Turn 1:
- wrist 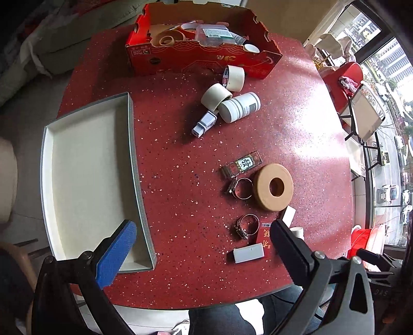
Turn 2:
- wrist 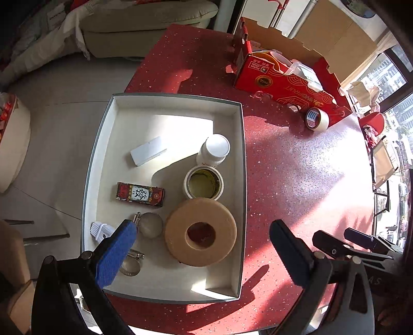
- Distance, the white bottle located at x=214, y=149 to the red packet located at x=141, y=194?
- About 0.108 m.
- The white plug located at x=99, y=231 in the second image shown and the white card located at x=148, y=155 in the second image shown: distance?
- Close to 0.125 m.
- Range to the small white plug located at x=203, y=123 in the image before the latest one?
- Somewhere near 0.198 m.
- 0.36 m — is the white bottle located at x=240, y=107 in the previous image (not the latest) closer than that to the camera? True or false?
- true
